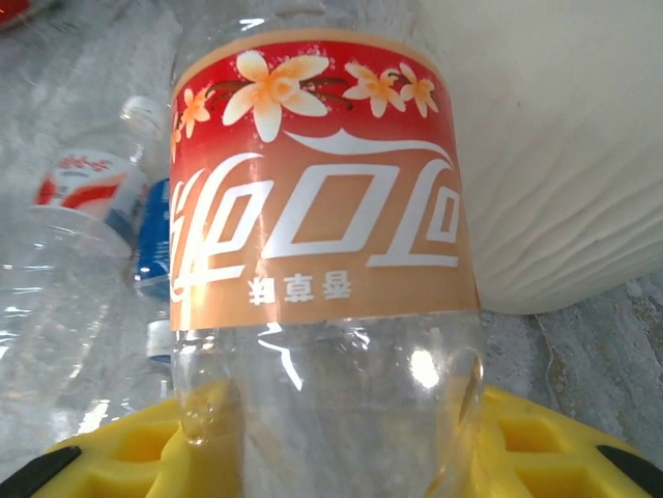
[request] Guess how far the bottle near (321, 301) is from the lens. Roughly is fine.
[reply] Its depth is about 6 centimeters.
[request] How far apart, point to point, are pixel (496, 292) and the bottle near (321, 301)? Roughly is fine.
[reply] 25 centimeters
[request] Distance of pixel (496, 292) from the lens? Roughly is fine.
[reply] Its depth is about 28 centimeters.
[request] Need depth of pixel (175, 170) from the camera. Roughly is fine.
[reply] Looks like 8 centimeters.
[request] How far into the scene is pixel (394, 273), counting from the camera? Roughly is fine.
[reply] Roughly 6 centimeters.
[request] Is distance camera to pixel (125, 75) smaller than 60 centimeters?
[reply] Yes.
